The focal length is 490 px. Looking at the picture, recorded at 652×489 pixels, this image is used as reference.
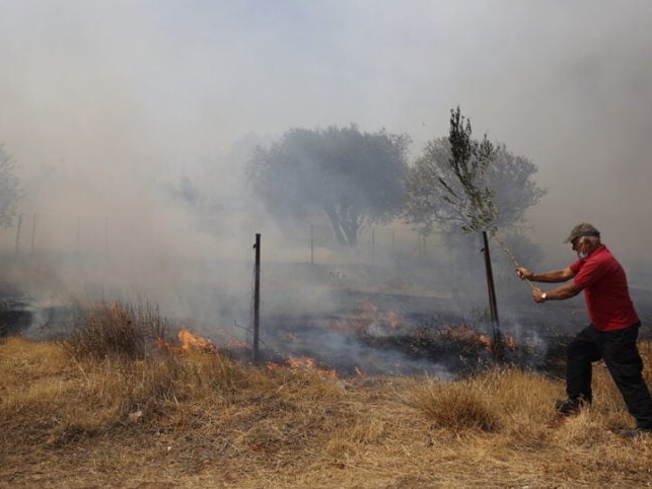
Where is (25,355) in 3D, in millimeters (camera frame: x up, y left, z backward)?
(-1652, 4462, -7429)

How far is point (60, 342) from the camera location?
778 centimetres

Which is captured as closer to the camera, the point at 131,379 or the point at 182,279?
the point at 131,379

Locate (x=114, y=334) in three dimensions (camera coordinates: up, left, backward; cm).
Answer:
(-124, 292, -686)

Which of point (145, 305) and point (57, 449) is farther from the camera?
point (145, 305)

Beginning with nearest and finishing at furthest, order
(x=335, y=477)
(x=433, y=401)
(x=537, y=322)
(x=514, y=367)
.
(x=335, y=477), (x=433, y=401), (x=514, y=367), (x=537, y=322)

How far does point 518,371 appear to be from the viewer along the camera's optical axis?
621 centimetres

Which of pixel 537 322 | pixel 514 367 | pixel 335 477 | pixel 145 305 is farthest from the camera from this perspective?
pixel 537 322

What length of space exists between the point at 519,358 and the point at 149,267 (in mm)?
10638

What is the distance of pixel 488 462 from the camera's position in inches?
159

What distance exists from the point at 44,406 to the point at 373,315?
27.0 feet

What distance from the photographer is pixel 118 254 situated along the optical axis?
1626 cm

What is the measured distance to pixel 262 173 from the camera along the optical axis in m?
23.6

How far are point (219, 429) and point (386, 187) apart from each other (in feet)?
73.7

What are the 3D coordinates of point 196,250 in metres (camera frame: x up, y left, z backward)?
(-0.17, 3.99, -15.26)

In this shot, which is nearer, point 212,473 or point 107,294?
point 212,473

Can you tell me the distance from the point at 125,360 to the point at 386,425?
3686mm

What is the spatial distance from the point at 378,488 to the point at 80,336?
16.9ft

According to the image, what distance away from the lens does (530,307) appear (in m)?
18.8

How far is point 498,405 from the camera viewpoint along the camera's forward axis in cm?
511

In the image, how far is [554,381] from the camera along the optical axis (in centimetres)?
637

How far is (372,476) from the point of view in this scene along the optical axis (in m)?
3.85

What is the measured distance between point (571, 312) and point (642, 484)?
48.7 ft
